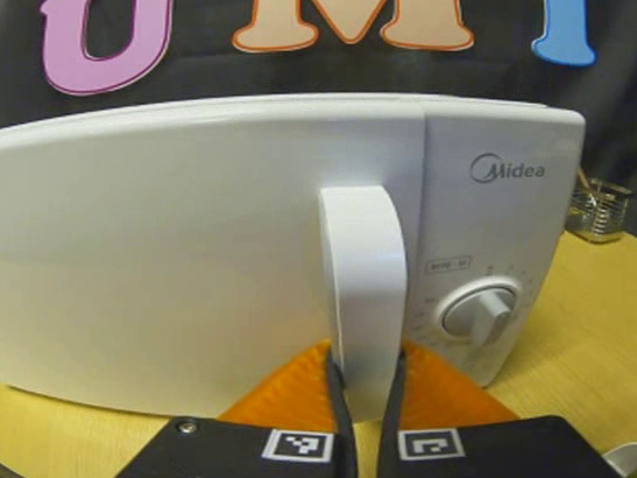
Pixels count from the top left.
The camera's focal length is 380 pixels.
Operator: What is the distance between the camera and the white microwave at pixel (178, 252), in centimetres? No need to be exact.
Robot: 13 centimetres
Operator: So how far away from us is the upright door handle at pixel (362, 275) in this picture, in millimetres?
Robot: 101 millimetres
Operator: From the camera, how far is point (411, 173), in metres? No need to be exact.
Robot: 0.12 metres
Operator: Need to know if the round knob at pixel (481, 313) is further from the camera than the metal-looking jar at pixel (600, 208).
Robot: No
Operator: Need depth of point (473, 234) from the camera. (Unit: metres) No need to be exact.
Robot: 0.13 metres
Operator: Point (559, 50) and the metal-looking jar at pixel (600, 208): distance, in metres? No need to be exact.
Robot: 0.32 metres
